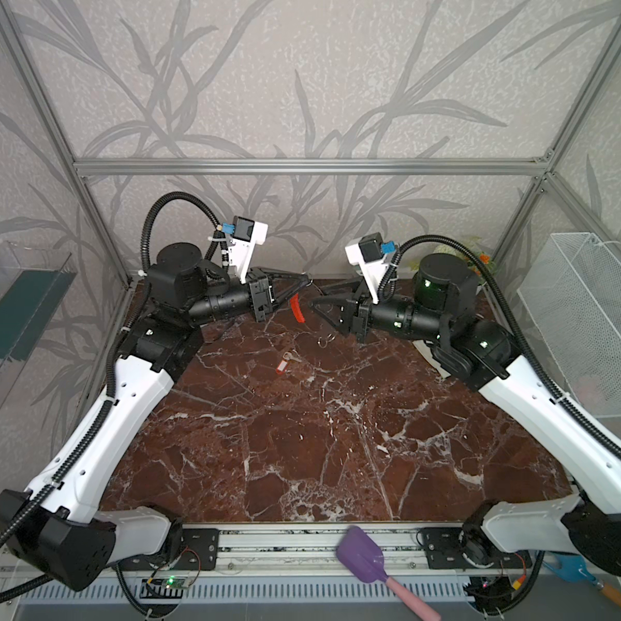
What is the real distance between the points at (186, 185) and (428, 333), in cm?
78.5
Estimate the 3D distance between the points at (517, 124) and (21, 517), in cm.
116.5
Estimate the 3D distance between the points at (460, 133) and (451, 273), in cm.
64.6
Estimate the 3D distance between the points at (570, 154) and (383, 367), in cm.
69.3
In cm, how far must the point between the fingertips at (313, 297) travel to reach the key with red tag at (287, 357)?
46.8
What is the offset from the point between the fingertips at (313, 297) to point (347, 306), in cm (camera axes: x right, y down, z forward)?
4.4, 1.5, -6.4
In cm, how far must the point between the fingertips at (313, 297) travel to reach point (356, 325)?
10.0
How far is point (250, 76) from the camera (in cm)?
83.2
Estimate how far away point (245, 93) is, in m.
0.859
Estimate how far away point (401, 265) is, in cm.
52.1
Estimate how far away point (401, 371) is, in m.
1.022
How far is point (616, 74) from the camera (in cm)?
79.1
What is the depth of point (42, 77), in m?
0.823
